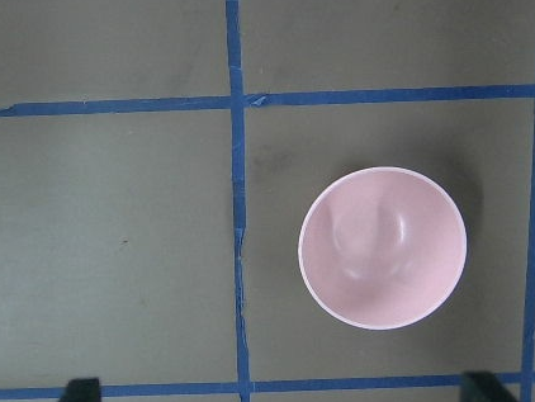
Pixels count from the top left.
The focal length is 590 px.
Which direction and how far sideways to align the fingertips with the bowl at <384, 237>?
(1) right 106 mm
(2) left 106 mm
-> 1
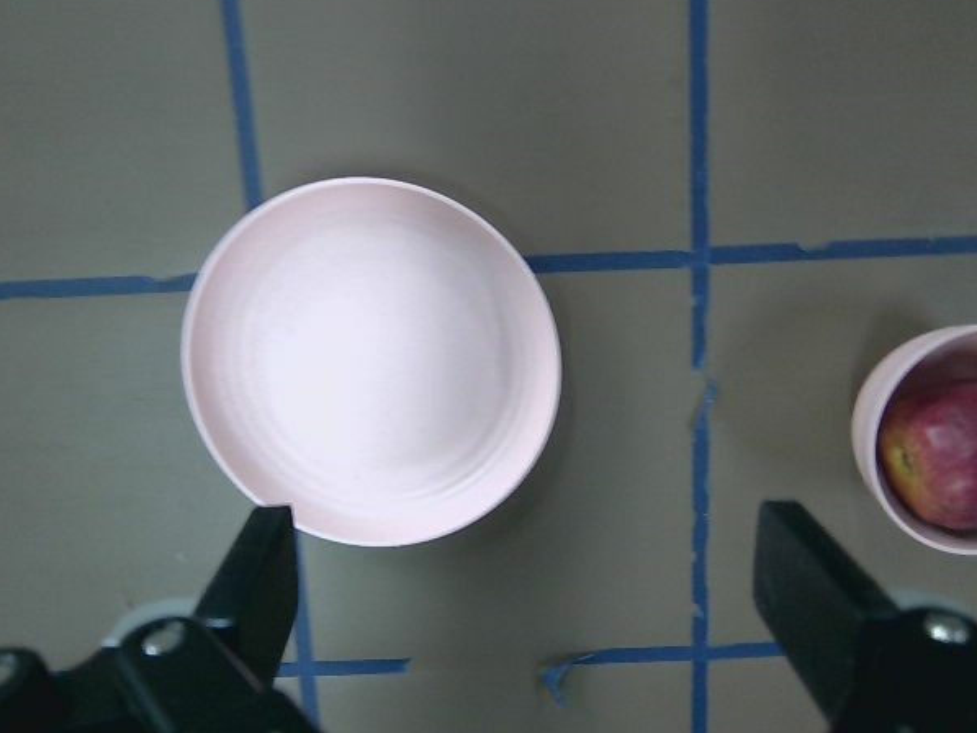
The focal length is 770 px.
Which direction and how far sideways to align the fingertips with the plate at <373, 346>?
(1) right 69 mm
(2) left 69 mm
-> 2
